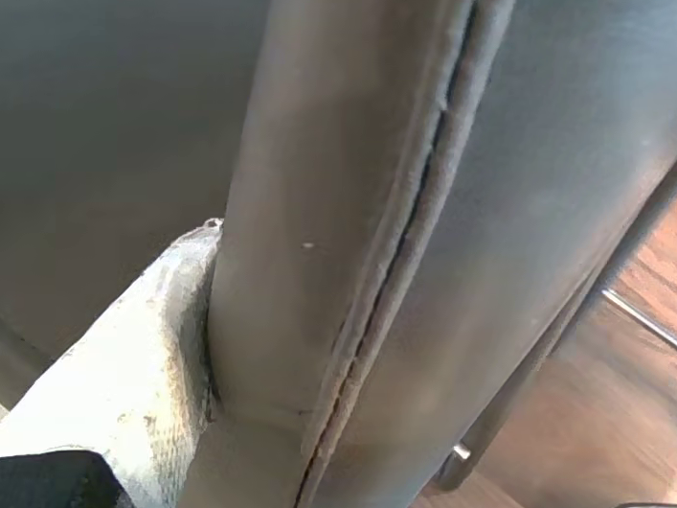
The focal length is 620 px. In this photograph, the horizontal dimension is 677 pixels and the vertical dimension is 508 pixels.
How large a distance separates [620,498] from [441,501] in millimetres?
262

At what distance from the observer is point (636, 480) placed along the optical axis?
832 millimetres

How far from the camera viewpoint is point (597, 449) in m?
0.86

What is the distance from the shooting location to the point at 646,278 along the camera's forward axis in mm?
1128

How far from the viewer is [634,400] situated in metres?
0.93

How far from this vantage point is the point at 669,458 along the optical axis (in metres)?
0.87

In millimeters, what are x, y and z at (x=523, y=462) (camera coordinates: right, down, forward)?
(256, 289, 829)

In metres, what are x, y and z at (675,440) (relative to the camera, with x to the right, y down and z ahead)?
(0.518, 0.287, 0.889)

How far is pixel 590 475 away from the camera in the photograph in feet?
2.72

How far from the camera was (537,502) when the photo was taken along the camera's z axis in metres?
0.79

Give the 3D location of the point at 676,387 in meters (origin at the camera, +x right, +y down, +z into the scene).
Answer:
(0.560, 0.221, 0.961)

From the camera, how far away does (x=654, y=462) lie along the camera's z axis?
85.7cm

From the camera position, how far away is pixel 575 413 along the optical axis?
0.90 m
